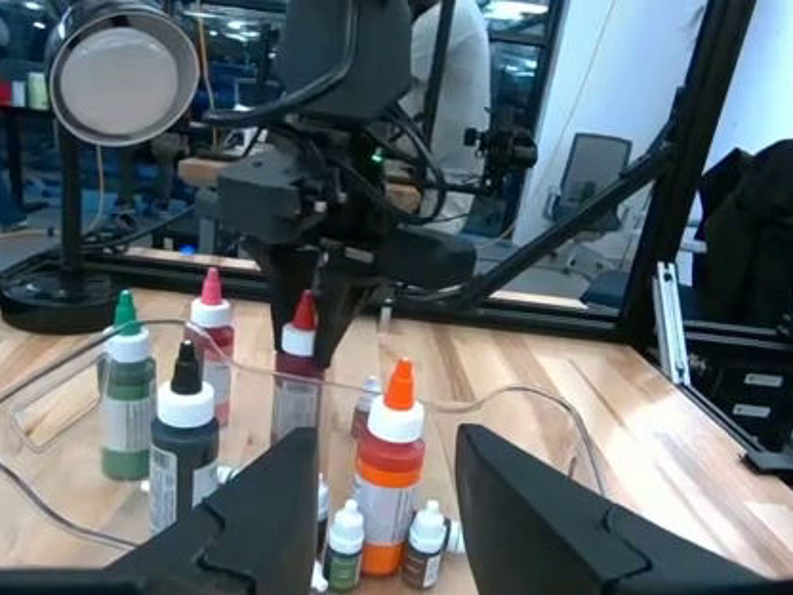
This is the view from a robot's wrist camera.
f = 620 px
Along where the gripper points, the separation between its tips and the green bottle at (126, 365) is 24cm.
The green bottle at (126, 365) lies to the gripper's left.
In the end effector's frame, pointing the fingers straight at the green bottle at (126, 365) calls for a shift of 14cm left and 8cm down.
